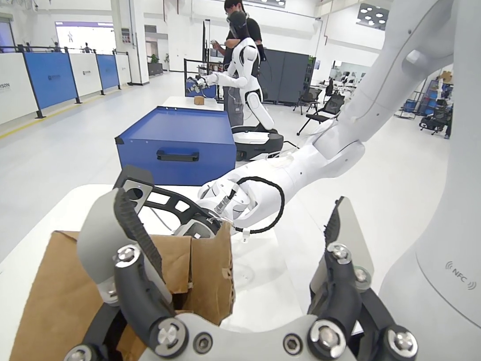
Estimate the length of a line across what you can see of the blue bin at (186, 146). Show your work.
Real span ≈ 40.2 cm
Edge pixels: (116, 144), (235, 147)
Span in pixels = sqrt((235 - 116)^2 + (147 - 144)^2) = 119 px
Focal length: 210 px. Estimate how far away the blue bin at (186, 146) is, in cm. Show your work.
Depth = focal length * real span / span in pixels = 210 * 40.2 / 119 = 70.9 cm
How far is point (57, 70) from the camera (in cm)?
358.4
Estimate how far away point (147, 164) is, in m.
0.736
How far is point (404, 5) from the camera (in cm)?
28.2
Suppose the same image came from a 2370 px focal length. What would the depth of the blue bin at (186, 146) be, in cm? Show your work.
Depth = focal length * real span / span in pixels = 2370 * 40.2 / 119 = 800.6 cm
